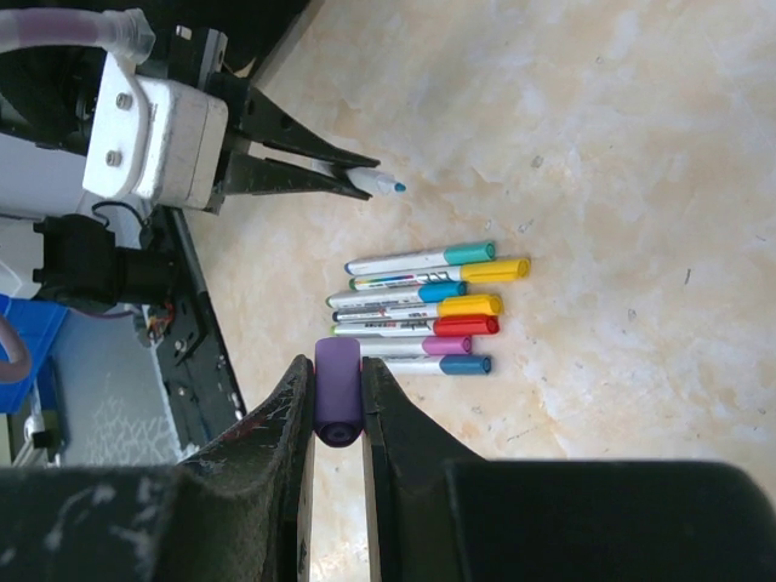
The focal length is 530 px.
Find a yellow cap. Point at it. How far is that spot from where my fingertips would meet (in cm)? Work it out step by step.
Where the fingertips would meet: at (345, 367), depth ≈ 14.9 cm
Yellow cap: at (496, 272), depth ≈ 31.1 cm
Forward = object depth - fingertip depth = 31.1 - 14.9 = 16.2 cm
Right of the fingertips ≈ 8.5 cm
Down from the fingertips ≈ -3.4 cm
Distance = sqrt(forward^2 + right^2 + down^2) = sqrt(16.2^2 + 8.5^2 + (-3.4)^2) = 18.6 cm
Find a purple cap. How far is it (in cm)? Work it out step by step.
Location: (439, 346)
Edges: (422, 345), (471, 345)
Size in pixels = 471 - 422 = 49 px
Physical size ≈ 3.2 cm
Distance = focal length * physical size / size in pixels = 530 * 3.2 / 49 = 34.6 cm
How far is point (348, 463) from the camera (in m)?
0.398
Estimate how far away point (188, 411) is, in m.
0.558
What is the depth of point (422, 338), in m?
0.348
